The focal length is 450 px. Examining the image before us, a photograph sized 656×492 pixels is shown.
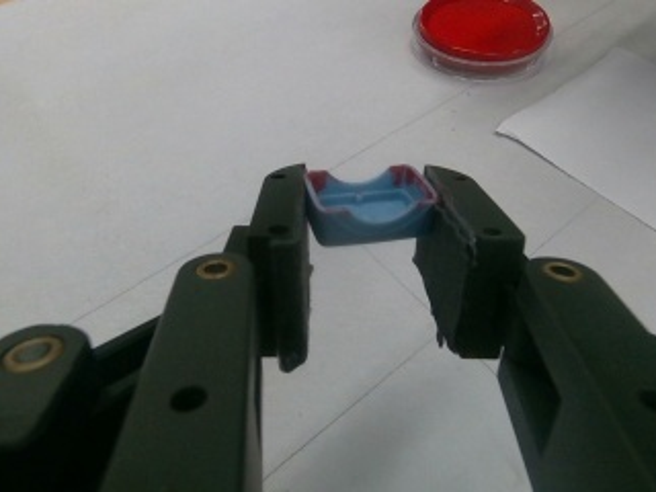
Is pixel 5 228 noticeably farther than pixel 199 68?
No

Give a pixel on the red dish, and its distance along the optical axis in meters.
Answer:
(482, 31), 0.255 meters

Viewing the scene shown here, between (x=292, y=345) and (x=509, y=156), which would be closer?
(x=292, y=345)

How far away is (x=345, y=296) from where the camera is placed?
173mm

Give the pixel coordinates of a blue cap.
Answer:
[370, 206]

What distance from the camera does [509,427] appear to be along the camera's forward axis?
142 mm

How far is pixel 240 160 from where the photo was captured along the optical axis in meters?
0.22

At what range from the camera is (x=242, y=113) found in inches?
9.45

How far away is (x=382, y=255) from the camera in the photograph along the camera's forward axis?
183mm

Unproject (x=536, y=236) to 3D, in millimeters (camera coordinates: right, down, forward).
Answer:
(87, -4, 185)

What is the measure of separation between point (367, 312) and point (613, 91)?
0.19m

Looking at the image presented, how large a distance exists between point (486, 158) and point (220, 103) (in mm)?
145

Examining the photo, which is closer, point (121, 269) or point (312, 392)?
point (312, 392)

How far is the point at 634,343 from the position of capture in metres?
0.06

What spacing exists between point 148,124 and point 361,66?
12.5 cm

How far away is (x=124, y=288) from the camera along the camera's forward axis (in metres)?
0.18

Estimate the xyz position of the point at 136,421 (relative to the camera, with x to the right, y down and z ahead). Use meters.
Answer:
(-0.022, 0.020, 0.051)

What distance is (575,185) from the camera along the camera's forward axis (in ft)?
0.66
